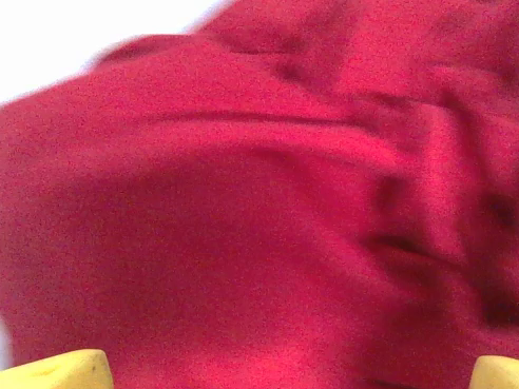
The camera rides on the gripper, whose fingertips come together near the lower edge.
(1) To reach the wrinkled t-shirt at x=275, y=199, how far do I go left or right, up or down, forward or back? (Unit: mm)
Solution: left by 7 mm; up by 3 mm; forward by 94 mm
